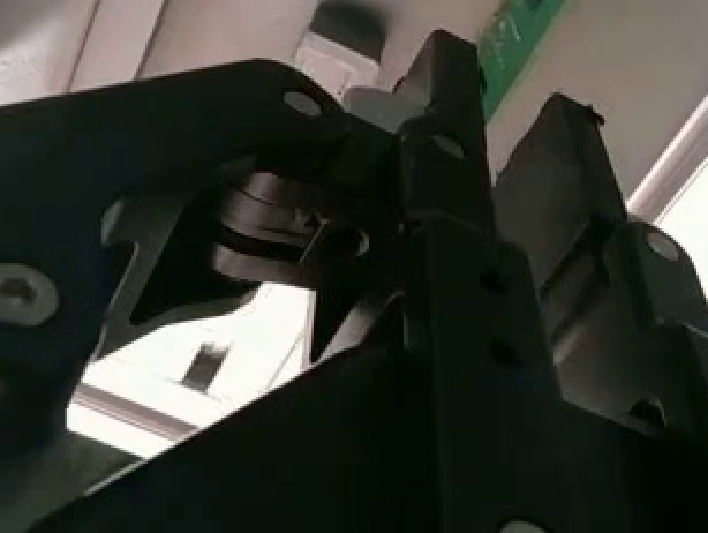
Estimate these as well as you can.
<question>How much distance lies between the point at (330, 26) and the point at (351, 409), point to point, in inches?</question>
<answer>My estimate is 5.3 in.</answer>
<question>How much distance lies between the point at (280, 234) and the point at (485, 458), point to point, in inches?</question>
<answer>My estimate is 2.0 in.</answer>
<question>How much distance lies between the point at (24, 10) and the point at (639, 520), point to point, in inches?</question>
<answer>My estimate is 7.0 in.</answer>
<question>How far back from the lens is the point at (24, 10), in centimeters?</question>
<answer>About 20.7 cm from the camera.</answer>
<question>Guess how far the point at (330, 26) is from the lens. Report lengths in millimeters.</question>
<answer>Looks like 199 mm.</answer>
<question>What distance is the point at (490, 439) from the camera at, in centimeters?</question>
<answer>I'd say 7.5 cm.</answer>
